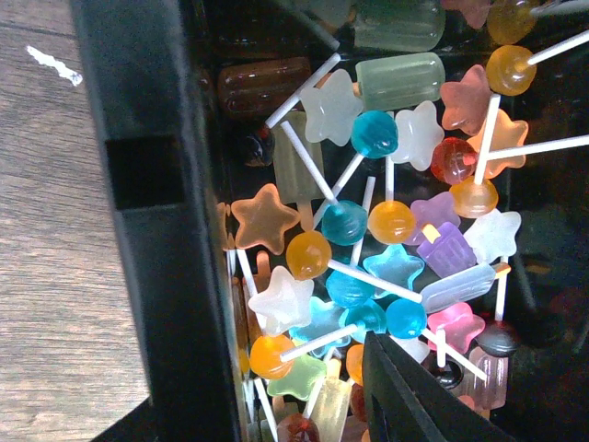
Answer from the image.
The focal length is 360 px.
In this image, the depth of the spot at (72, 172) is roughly 0.106 m.
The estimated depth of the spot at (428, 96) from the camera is 0.117 m.
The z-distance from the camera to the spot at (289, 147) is 0.113 m.
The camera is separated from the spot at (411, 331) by 0.122 m.
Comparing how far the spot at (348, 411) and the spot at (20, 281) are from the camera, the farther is the spot at (348, 411).
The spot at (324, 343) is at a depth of 0.119 m.
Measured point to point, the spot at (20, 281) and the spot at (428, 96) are 0.141 m apart.
